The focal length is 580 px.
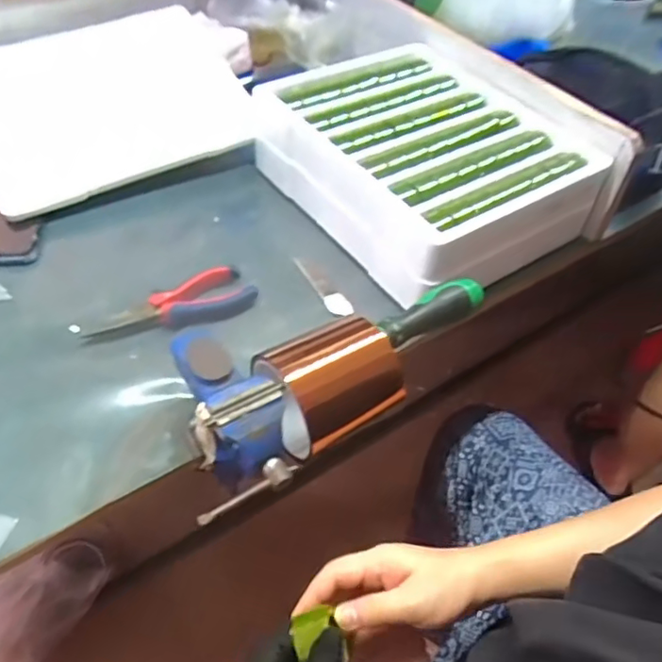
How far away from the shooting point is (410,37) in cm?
81.1

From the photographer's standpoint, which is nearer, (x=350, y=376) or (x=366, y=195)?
(x=350, y=376)

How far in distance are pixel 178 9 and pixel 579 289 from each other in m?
0.88

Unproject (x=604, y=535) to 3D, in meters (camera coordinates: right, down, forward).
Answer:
(0.208, 0.155, 0.441)

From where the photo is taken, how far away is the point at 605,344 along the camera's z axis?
1.22 m

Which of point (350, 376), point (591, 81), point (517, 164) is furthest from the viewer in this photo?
point (591, 81)

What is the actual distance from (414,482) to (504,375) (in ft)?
1.02

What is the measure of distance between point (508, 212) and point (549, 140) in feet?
0.48

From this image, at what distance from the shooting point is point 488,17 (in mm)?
966

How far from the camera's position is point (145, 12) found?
811 millimetres

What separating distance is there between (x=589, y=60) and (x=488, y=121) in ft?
0.75

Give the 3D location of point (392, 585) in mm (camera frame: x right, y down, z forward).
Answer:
(46, 189, 432)

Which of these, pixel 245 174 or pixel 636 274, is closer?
pixel 245 174

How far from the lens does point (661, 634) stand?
25.7 cm

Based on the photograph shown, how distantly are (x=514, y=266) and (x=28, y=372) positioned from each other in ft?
1.56

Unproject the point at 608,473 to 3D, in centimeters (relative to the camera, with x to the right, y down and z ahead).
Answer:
(56.1, 28.9, 117.3)

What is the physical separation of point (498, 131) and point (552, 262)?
0.498 feet

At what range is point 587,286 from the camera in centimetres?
115.7

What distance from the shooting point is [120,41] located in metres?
0.81

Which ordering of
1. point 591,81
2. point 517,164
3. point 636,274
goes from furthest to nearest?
point 636,274 > point 591,81 > point 517,164

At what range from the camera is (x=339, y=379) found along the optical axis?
438 mm

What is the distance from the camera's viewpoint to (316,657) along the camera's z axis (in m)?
0.38
